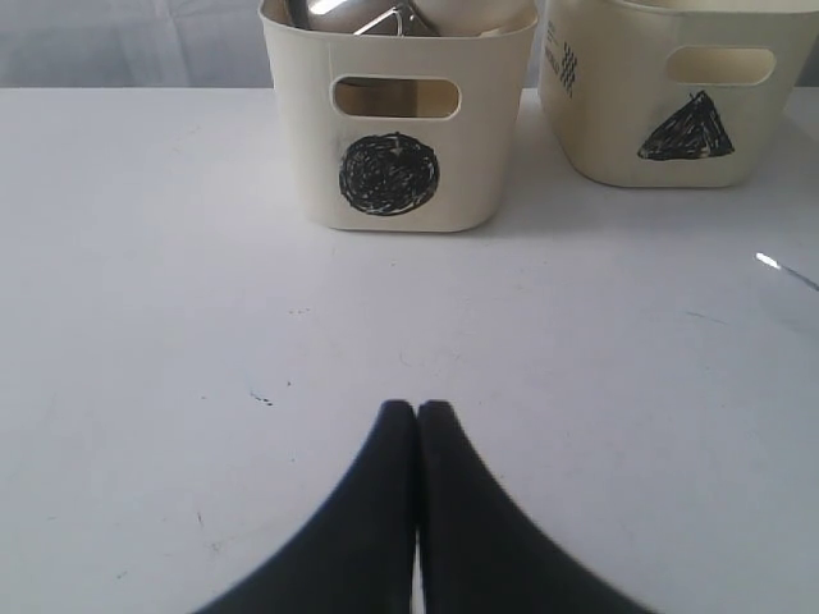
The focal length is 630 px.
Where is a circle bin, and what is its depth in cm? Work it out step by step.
Pixel: (398, 142)
Edge pixels: (280, 114), (515, 119)
Span in the image = sqrt((515 - 280)**2 + (119 - 114)**2) = 235 px
Physical span ~ 15.1 cm
Depth = focal length * physical span / span in the image = 630 * 15.1 / 235 = 40.5 cm
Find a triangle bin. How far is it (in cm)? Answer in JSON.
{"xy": [678, 122], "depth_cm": 46.6}
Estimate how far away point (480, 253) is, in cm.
44.3
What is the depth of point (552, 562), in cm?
6.9
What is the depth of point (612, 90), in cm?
46.2
